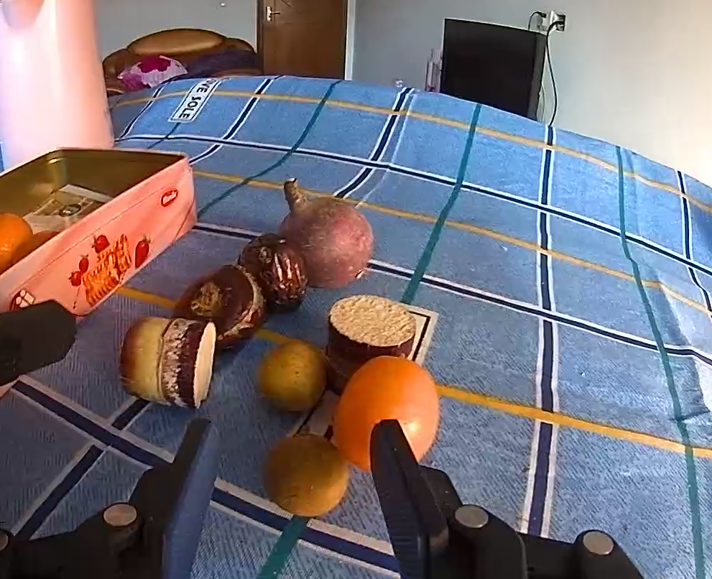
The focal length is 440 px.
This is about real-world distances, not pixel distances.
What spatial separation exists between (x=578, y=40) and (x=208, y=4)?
3506mm

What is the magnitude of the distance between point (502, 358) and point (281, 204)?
0.623 ft

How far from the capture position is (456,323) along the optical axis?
217 millimetres

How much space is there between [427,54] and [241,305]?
2885 millimetres

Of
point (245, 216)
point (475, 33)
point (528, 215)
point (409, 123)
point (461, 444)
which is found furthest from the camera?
point (475, 33)

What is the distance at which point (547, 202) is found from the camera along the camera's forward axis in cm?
36.2

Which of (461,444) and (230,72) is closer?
(461,444)

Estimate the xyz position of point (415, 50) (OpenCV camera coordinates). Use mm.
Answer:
(461, -1648, 2727)

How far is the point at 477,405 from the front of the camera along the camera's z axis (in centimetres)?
17.6

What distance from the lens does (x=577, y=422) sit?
170mm

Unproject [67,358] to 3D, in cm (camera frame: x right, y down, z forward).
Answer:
(-13.1, 3.1, 17.0)

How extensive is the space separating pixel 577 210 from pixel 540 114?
4.888 ft

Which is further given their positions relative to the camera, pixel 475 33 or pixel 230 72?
pixel 230 72

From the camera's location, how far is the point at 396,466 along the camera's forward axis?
9.4 centimetres

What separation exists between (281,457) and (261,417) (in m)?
0.038

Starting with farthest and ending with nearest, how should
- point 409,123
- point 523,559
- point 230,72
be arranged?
1. point 230,72
2. point 409,123
3. point 523,559

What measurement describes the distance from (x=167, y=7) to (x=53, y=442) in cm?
447.0

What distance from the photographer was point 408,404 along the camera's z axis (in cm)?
13.4

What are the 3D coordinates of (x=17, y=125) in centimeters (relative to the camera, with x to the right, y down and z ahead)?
(-34.3, -18.2, 33.6)

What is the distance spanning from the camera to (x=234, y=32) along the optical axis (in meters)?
3.636

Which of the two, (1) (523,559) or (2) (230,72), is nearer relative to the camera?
(1) (523,559)

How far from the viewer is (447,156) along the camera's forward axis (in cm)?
39.2

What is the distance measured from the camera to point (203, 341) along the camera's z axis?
0.491 feet
